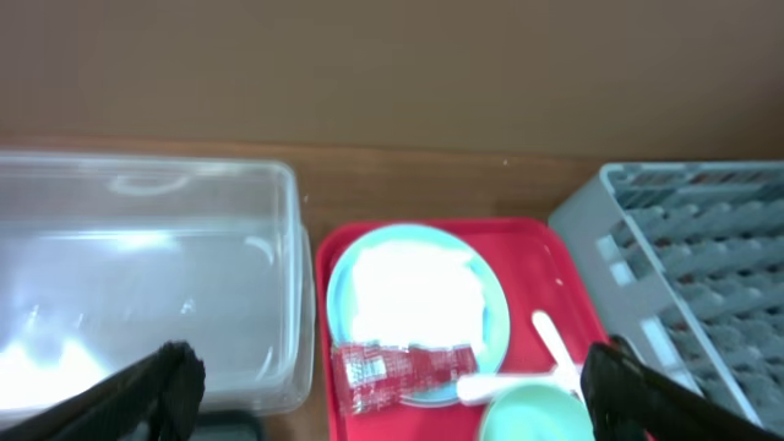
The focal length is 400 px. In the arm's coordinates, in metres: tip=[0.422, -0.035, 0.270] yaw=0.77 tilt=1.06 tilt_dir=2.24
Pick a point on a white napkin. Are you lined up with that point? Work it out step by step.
White napkin: at (407, 290)
Going straight down, the gripper lands: below the image
Offset right in the image: about 0.070 m
Offset up in the image: about 0.150 m
Image right, in the arm's axes = (cos(yaw), sin(yaw)) = (cos(0.77), sin(0.77)) = (0.718, 0.696)
Image up, in the arm's axes = (-sin(yaw), cos(yaw)) = (-0.696, 0.718)
Move = offset right * image right + offset up * image up = 0.070 * (0.718, 0.696) + 0.150 * (-0.696, 0.718) = (-0.054, 0.156) m
Target = tip + move = (0.422, -0.035) + (-0.054, 0.156) = (0.368, 0.121) m
Length of the move = sqrt((-0.054)^2 + 0.156^2) = 0.165 m
Lined up (within 0.02 m)? 0.165 >= 0.02, so no
